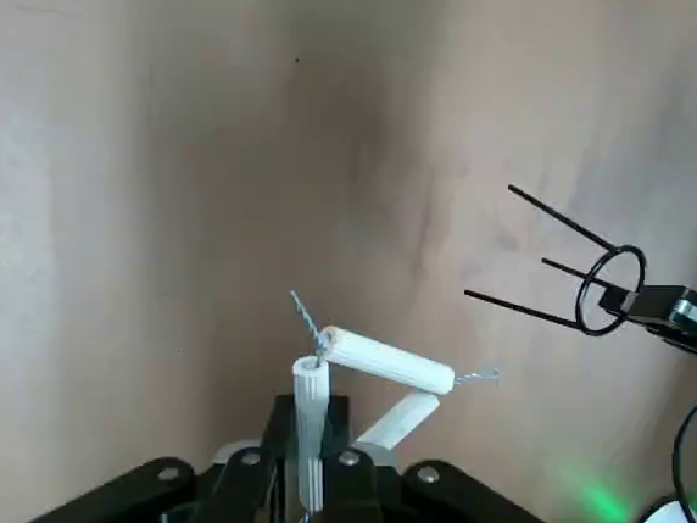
The clay triangle located at <385, 359> and pixel <457, 244> sit about 38.3 cm from each other.
Along the camera's viewing axis, pixel <3, 388> is 38.9 cm out.
Seen from the camera, the clay triangle located at <385, 359> lies at a depth of 14.7 cm.
Pixel <557, 89> has a depth from the camera of 49.4 cm.
A string stretched from pixel <679, 171> to pixel <665, 298> would measure 36.0 cm.
As the crow flies, pixel <115, 373> to pixel <557, 89> is 51.6 cm.
Pixel <665, 298> has a depth from the camera of 33.2 cm.
The distance from the camera to pixel <291, 432> is 13.3 cm.
